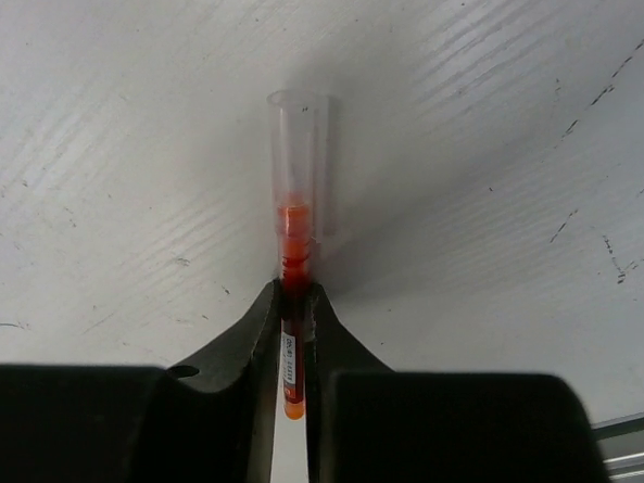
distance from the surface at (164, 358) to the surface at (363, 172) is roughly 12.2 centimetres
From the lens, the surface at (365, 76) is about 10.3 centimetres away.
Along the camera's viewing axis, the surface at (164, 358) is 18.0 centimetres out.
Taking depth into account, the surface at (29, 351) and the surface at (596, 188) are 22.7 centimetres apart.
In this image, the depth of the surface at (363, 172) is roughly 11.8 centimetres.
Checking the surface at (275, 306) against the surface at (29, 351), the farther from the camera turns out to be the surface at (29, 351).
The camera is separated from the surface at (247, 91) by 10.7 centimetres.
